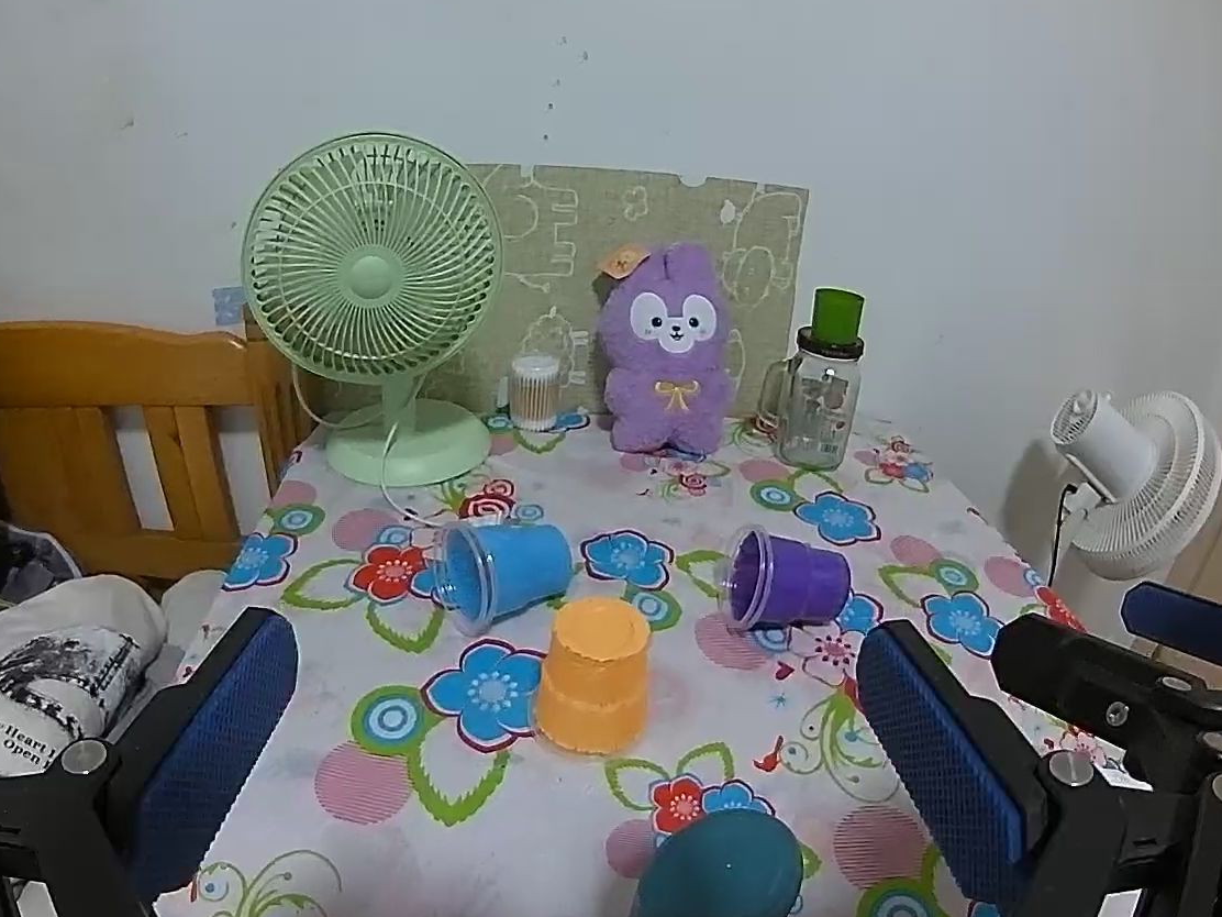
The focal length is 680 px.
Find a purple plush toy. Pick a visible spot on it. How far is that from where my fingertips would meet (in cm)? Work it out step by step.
Where the fingertips would meet: pixel (569, 596), depth ≈ 13.1 cm
Purple plush toy: pixel (666, 320), depth ≈ 69.1 cm
Ahead = object depth − fingertip depth = 69.1 − 13.1 = 56.0 cm
Right of the fingertips ≈ 9.9 cm
Down from the fingertips ≈ -13.8 cm
Total distance = √(ahead² + right² + down²) = √(56.0² + 9.9² + (-13.8)²) = 58.5 cm
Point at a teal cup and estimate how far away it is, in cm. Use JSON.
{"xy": [721, 885], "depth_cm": 18.6}
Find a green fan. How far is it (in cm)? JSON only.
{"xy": [374, 235], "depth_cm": 50.0}
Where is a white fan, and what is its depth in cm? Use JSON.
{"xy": [1148, 459], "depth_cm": 67.1}
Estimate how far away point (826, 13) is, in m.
0.63
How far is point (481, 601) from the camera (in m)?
0.43
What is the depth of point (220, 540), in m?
0.81
